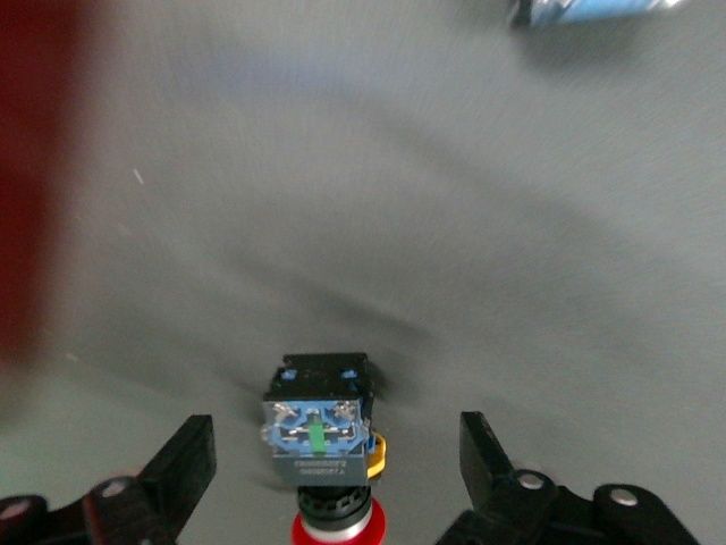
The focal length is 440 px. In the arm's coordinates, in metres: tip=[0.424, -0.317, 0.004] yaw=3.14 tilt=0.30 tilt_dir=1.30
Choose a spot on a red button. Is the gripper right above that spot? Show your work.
Red button: pixel (323, 438)
Spot straight below the gripper: (338, 443)
Gap right in the picture ≈ -0.001 m
Gap up in the picture ≈ 0.020 m
Picture right, in the arm's axes = (cos(yaw), sin(yaw)) = (cos(3.14), sin(3.14)) = (-1.000, 0.002)
Picture up, in the arm's axes = (-sin(yaw), cos(yaw)) = (-0.002, -1.000)
Move = gap right * picture right + gap up * picture up = -0.001 * (-1.000, 0.002) + 0.020 * (-0.002, -1.000) = (0.001, -0.020) m
New position = tip + move = (0.424, -0.317) + (0.001, -0.020) = (0.425, -0.337) m
Length of the move = sqrt(0.001^2 + (-0.020)^2) = 0.02002 m
Lined up (within 0.02 m)? 0.02002 >= 0.02, so no
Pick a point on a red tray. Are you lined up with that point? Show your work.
Red tray: pixel (34, 170)
Spot straight below the gripper: (338, 443)
Gap right in the picture ≈ -0.101 m
Gap up in the picture ≈ 0.100 m
Picture right, in the arm's axes = (cos(yaw), sin(yaw)) = (cos(3.14), sin(3.14)) = (-1.000, 0.002)
Picture up, in the arm's axes = (-sin(yaw), cos(yaw)) = (-0.002, -1.000)
Move = gap right * picture right + gap up * picture up = -0.101 * (-1.000, 0.002) + 0.100 * (-0.002, -1.000) = (0.101, -0.100) m
New position = tip + move = (0.424, -0.317) + (0.101, -0.100) = (0.525, -0.417) m
Length of the move = sqrt(0.101^2 + (-0.100)^2) = 0.142 m
Lined up (within 0.02 m)? 0.142 >= 0.02, so no
